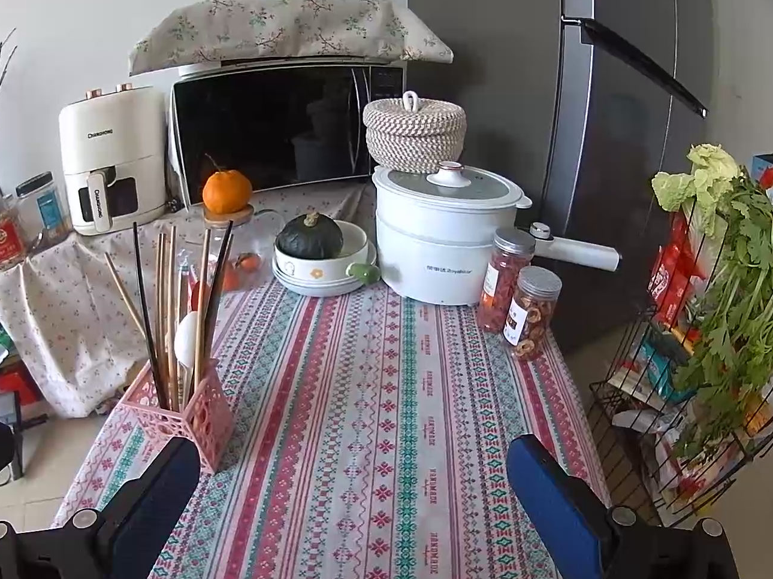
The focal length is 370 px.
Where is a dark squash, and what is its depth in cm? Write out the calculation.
Position in the image: (317, 254)
Edges: (282, 228), (344, 242)
Apparent size = sqrt((344 - 282)**2 + (242 - 228)**2) = 64 px
Real size ~ 9.9 cm
Distance from the camera = focal length * real size / apparent size = 370 * 9.9 / 64 = 57.2 cm
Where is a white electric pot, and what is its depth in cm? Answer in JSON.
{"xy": [443, 236], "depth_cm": 47.2}
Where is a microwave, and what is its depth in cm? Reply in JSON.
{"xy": [281, 123], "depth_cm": 59.3}
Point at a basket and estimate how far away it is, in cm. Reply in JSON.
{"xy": [191, 413], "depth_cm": 29.0}
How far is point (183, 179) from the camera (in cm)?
59.1
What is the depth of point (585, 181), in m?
0.535
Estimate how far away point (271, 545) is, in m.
0.285
